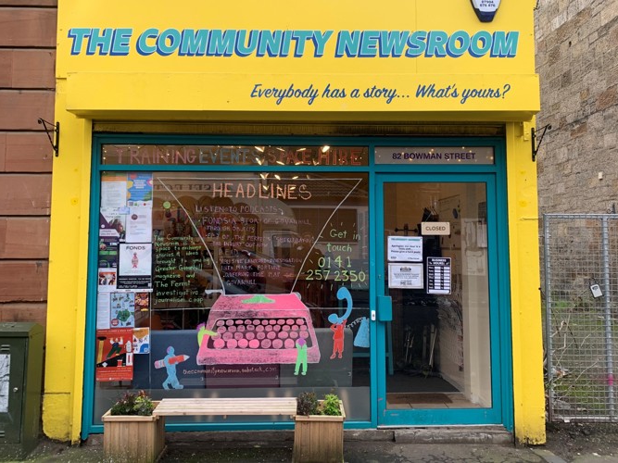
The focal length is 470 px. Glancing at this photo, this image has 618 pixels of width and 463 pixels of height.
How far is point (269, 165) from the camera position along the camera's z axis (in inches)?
179

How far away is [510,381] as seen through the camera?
4.29m

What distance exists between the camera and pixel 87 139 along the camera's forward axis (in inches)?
169

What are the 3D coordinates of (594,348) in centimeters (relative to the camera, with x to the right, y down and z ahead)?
(281, 115, 466)

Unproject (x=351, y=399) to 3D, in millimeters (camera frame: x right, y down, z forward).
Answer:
(397, 1566, 4407)

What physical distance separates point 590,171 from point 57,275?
33.6 feet

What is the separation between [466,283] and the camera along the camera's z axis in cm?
465

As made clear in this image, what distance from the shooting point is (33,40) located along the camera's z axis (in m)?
4.39

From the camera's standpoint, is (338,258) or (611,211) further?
(611,211)

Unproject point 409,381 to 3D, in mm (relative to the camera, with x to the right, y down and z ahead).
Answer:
(973, 1441, 4560)

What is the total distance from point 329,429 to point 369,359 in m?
0.89

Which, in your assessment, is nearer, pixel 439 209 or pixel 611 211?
pixel 439 209

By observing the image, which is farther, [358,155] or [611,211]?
[611,211]

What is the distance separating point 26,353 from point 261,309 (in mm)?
1978

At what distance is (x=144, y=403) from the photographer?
3823 mm

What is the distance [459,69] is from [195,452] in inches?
162

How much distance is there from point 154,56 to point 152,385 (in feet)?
9.86

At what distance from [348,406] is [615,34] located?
31.0 ft

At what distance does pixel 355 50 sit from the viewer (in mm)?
4313

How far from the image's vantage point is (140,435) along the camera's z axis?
371cm

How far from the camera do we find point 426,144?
14.9 feet
